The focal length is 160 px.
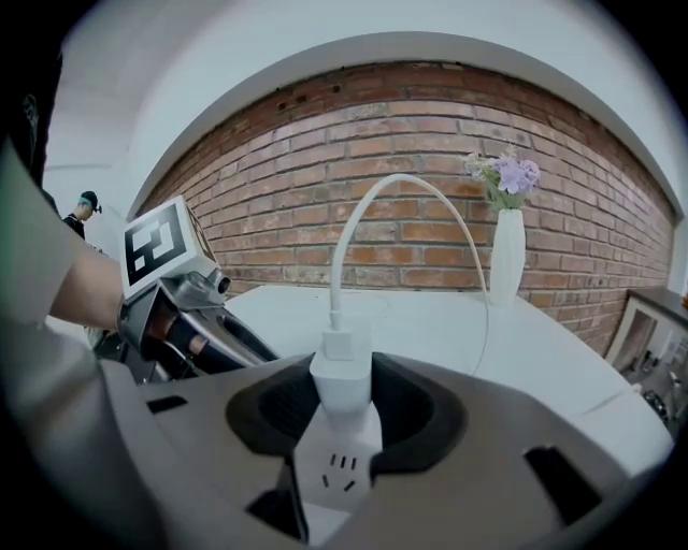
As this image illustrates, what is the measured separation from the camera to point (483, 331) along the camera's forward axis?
0.732 feet

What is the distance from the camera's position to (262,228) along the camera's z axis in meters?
0.513

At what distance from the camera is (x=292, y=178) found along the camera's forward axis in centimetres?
44.4

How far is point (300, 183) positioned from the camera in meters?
0.442

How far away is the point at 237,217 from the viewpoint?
53.5 cm

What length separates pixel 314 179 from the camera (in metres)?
0.428

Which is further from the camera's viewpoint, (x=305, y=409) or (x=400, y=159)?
(x=400, y=159)

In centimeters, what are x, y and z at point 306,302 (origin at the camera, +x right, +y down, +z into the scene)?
(-9.9, 7.0, 40.7)

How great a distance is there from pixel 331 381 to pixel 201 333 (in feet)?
0.304

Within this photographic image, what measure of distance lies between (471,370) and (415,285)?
0.931 feet

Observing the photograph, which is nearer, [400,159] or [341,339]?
[341,339]

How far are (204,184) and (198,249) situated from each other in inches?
31.99

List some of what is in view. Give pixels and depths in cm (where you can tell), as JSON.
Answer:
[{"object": "white charger", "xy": [344, 377], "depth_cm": 7.5}, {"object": "white power strip", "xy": [339, 469]}]

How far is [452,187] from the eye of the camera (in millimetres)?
339

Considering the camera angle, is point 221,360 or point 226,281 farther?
point 226,281

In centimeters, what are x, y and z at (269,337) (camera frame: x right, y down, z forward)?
(-13.8, 11.4, 26.8)

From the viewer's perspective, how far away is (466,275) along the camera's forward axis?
37.9 cm

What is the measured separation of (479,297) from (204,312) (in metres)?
0.516
